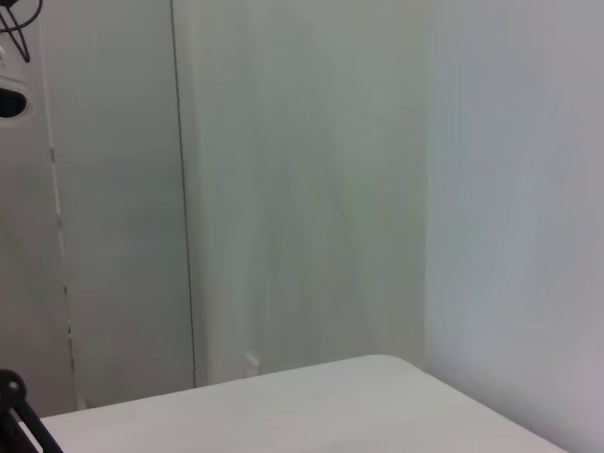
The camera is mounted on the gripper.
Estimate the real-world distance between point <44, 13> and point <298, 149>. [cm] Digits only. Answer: 75.6
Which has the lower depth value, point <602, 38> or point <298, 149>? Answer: point <602, 38>
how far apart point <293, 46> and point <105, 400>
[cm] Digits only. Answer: 107.4
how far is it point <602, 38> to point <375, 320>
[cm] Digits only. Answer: 53.6
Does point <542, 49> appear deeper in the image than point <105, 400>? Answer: No
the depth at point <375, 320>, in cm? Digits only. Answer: 94.9
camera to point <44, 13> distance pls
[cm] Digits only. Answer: 143.3
